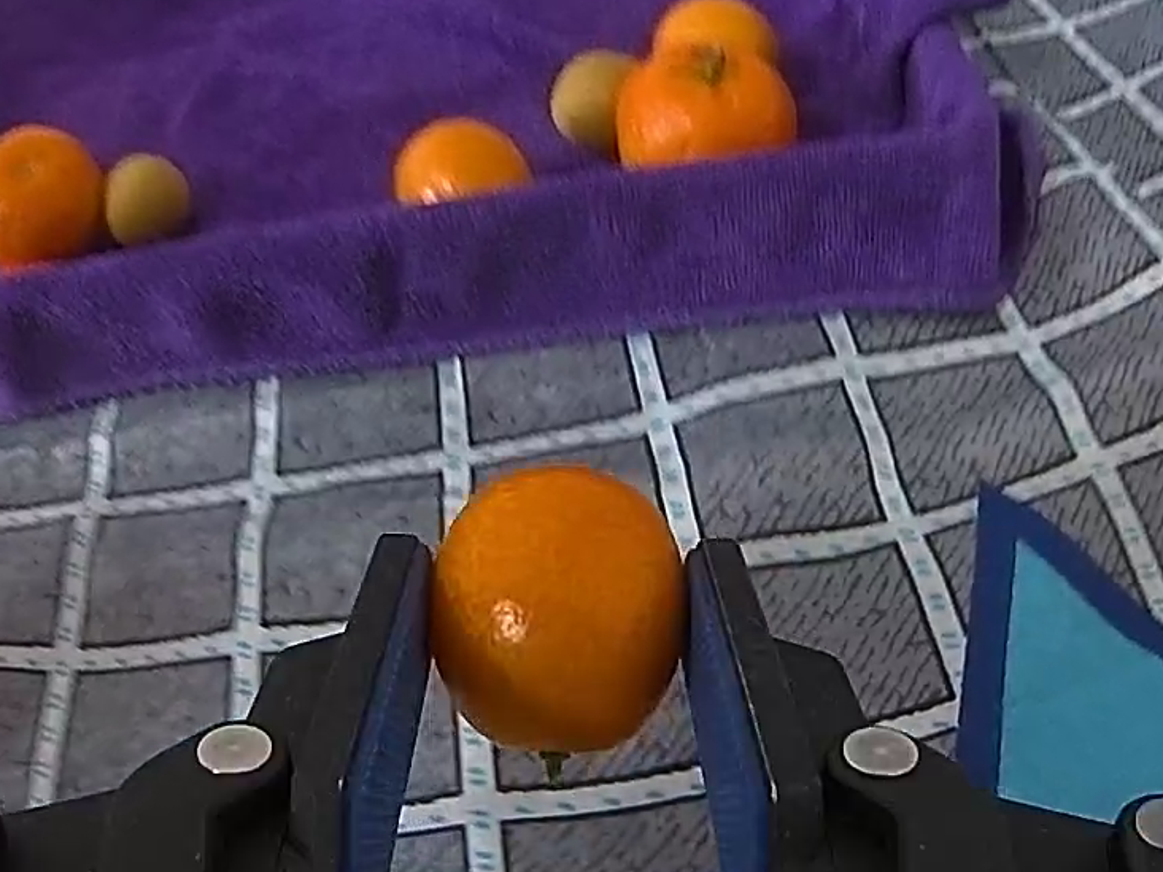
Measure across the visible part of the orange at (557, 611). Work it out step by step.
Real size ≈ 3.4 cm
Edge pixels: (557, 464), (557, 753)
Apparent size = 753 - 464 = 289 px
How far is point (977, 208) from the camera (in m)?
0.20
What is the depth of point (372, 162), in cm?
26.4
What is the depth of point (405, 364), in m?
0.22
